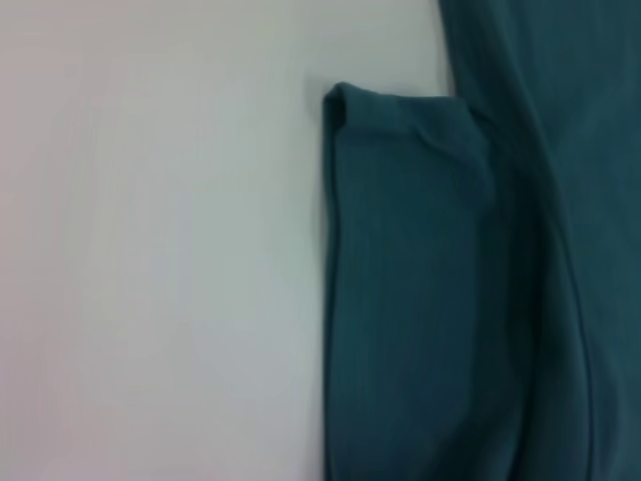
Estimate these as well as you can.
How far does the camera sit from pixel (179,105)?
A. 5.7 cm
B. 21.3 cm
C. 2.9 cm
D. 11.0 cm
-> B
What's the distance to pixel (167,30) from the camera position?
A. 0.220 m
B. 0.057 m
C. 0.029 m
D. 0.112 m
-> A
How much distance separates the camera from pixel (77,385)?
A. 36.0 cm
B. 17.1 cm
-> B
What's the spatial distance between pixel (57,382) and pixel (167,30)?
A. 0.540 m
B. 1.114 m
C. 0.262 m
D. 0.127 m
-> D
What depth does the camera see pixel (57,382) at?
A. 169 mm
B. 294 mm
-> A
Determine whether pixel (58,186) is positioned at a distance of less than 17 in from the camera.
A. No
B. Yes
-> B
